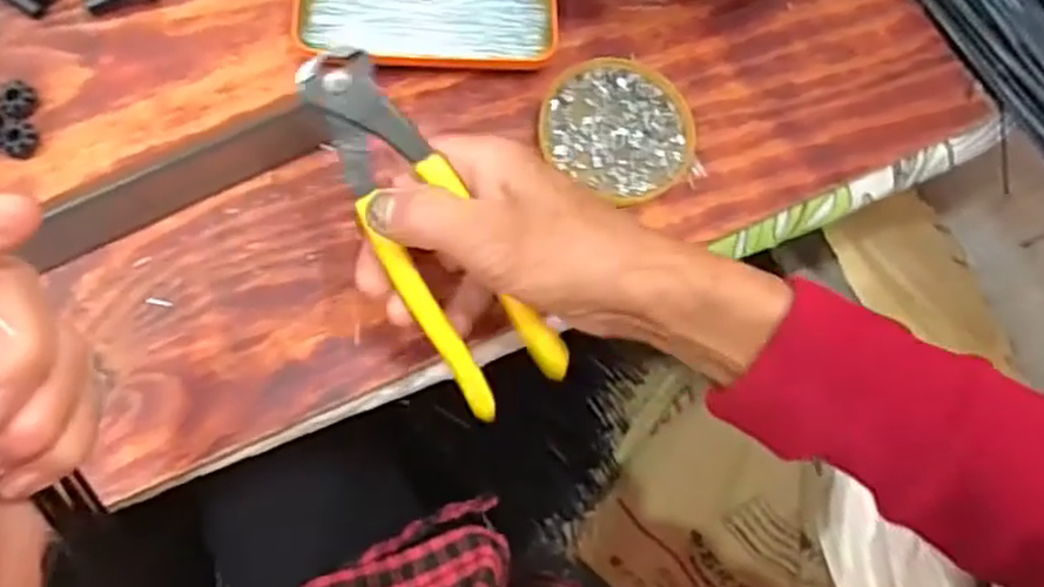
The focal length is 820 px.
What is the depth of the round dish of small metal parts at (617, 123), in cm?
44.6
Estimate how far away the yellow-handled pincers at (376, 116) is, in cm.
34.5
